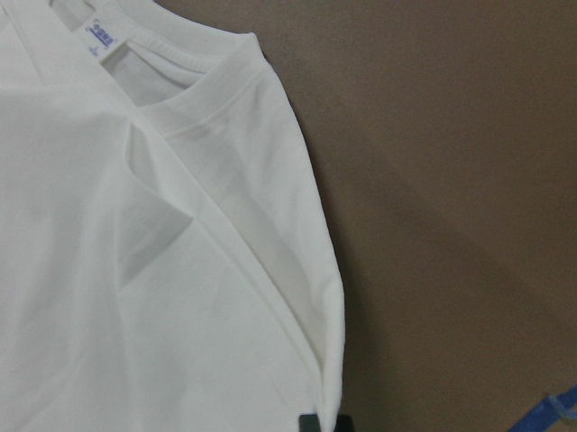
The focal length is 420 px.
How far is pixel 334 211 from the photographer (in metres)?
0.22

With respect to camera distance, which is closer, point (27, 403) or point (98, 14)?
point (27, 403)

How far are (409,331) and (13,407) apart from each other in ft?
0.75

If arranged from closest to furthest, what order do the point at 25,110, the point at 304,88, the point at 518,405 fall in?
the point at 518,405 < the point at 304,88 < the point at 25,110

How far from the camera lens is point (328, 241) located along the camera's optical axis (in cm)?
22.4

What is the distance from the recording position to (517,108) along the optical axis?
203mm

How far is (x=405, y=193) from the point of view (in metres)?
0.21

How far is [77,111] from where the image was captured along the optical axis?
0.825 feet

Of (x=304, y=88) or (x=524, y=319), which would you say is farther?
(x=304, y=88)

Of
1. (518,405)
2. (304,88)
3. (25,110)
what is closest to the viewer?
(518,405)

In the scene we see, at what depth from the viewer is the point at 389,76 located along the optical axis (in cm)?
21.9

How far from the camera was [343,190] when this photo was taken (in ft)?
0.71

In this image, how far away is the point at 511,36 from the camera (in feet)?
0.68

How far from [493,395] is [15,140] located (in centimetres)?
30.4

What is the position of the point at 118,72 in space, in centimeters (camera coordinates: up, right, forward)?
(8.7, -10.4, 25.3)

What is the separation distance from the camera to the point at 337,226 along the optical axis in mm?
214

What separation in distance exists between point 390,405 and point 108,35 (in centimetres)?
26.5

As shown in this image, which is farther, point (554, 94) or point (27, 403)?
point (27, 403)

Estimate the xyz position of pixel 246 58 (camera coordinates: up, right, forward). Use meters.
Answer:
(0.088, -0.024, 0.234)

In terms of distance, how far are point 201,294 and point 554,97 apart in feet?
0.69

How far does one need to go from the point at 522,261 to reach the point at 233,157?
15.4 cm

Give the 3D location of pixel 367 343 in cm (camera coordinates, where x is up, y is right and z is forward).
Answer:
(-6.4, 3.8, 20.6)

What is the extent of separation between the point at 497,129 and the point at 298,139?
0.323ft
